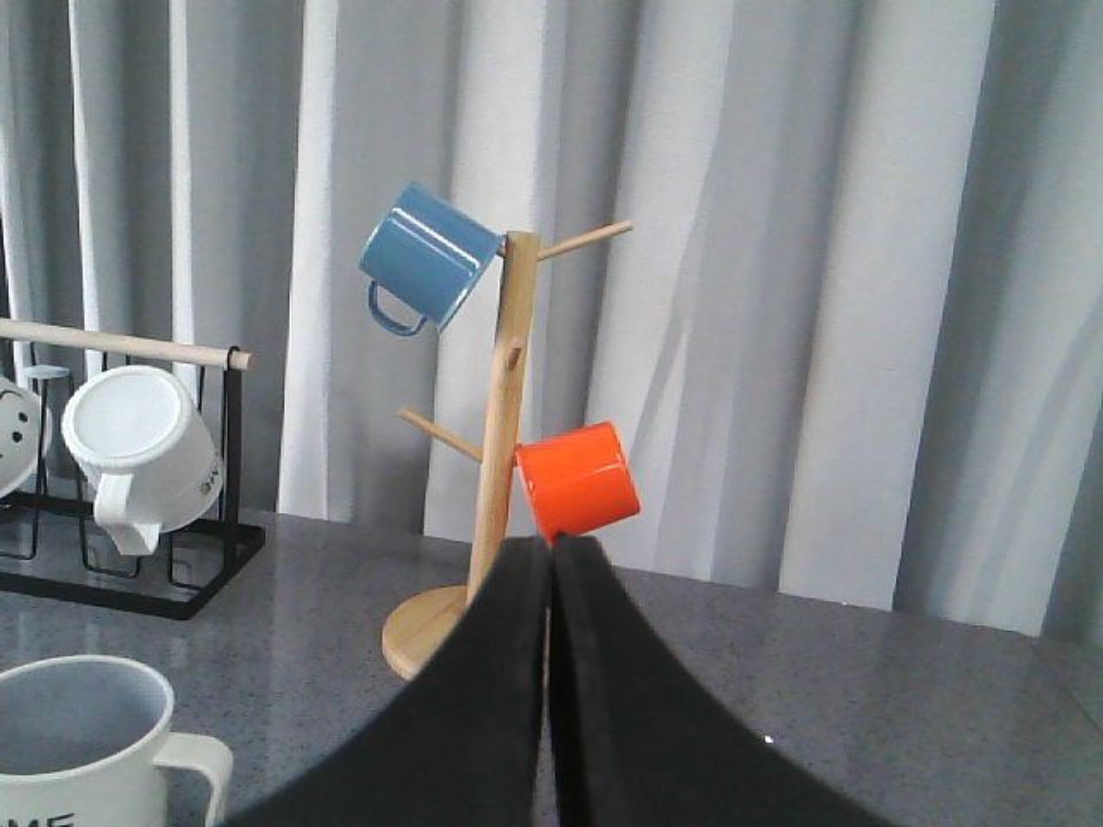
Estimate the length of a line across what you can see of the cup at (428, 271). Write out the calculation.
Real size ≈ 6.6 cm
Edges: (374, 233), (466, 298)
Apparent size = sqrt((466 - 374)^2 + (298 - 233)^2) = 113 px
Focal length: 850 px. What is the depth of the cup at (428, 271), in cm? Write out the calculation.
Depth = focal length * real size / apparent size = 850 * 6.6 / 113 = 49.6 cm
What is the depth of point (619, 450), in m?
0.554
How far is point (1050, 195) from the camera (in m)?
0.622
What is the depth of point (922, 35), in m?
0.600
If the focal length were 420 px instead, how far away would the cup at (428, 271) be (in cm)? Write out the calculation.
Depth = focal length * real size / apparent size = 420 * 6.6 / 113 = 24.5 cm
